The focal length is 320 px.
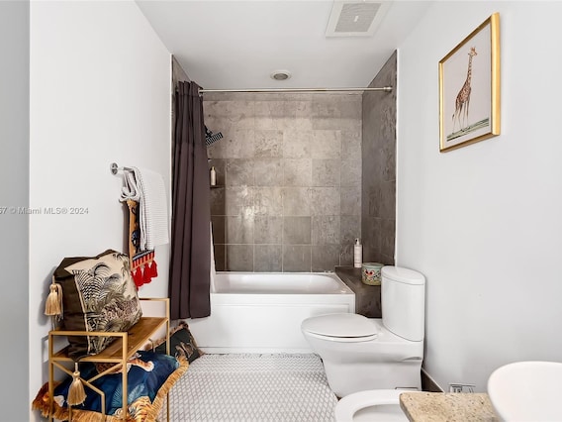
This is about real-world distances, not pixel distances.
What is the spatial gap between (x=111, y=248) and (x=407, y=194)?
1857 millimetres

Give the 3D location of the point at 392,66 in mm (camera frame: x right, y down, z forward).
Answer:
(856, -1107, 2461)

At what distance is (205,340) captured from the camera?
2.54m

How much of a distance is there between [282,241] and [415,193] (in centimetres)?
156

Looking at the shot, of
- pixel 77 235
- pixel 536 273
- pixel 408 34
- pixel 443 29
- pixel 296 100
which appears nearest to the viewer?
pixel 536 273

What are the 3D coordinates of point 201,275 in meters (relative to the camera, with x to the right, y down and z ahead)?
(-0.62, 0.50, 2.47)

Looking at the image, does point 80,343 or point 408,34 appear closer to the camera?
point 80,343

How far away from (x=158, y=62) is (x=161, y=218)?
3.70ft

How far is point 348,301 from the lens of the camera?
8.25ft

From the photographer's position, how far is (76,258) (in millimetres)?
1226

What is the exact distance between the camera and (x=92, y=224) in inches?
57.4

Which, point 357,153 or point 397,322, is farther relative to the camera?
point 357,153

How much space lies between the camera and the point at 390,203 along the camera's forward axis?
8.24 feet

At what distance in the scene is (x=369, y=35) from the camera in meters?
2.14

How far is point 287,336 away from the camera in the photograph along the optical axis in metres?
2.51

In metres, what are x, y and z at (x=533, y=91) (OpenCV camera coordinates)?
(0.88, -0.42, 1.12)

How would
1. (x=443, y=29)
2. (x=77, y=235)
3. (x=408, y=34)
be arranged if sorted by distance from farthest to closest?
(x=408, y=34), (x=443, y=29), (x=77, y=235)

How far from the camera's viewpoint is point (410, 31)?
213cm

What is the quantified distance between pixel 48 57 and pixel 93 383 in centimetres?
123

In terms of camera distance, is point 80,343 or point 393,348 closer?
point 80,343

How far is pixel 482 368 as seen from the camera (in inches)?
56.3

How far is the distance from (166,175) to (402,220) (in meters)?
1.78

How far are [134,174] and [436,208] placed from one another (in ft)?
5.56
